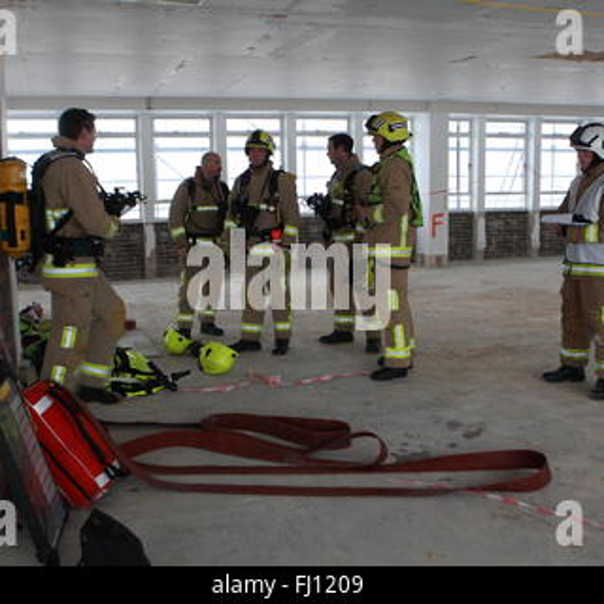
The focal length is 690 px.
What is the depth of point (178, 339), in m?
5.83
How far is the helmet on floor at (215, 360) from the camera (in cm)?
516.8
